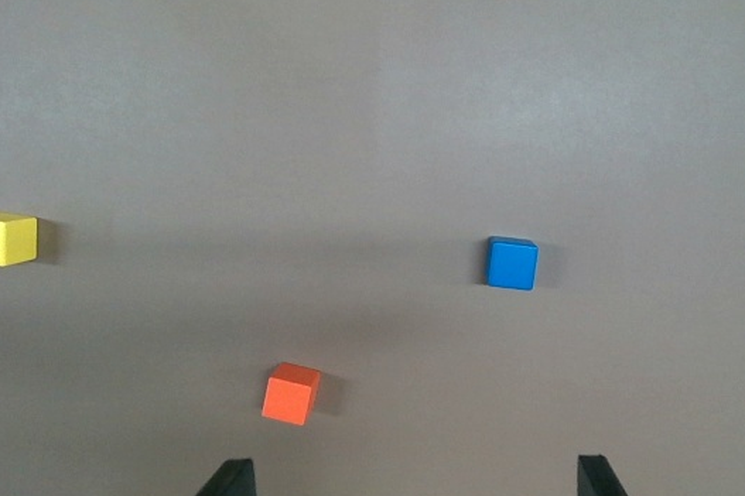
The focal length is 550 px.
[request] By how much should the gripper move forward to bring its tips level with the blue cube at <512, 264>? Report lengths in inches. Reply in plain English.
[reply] Moving straight along its axis, the tool tip reaches the level of the blue cube at <512, 264> after 17.0 in.
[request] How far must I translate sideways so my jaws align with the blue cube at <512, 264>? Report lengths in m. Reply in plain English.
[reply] To be in line with the blue cube at <512, 264>, the fingertips should slide 0.079 m to the right.
